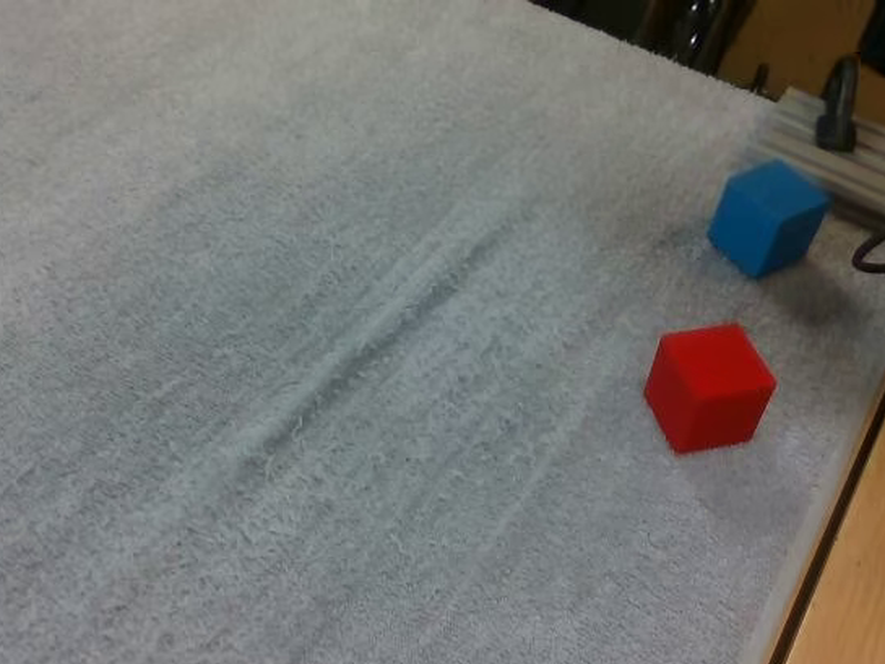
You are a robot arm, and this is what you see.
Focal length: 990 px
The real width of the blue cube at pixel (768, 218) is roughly 55 millimetres.
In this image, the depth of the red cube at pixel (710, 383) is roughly 428 millimetres.
